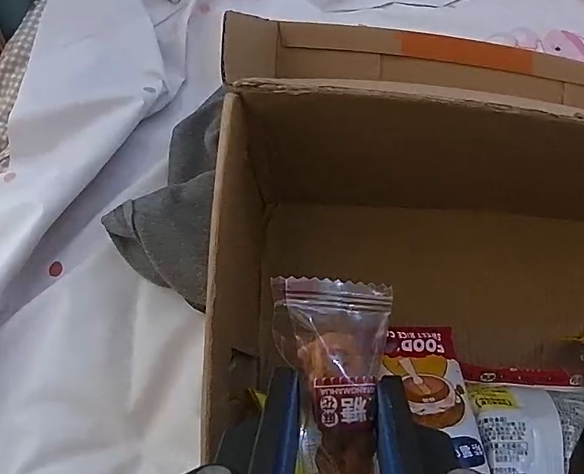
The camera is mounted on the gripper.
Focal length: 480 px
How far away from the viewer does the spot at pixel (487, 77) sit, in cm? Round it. 31
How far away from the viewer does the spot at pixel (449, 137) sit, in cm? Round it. 17
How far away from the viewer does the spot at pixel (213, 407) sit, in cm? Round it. 13
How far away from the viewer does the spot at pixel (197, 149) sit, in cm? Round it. 32
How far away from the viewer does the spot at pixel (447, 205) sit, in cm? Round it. 24
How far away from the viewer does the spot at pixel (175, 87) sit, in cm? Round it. 40
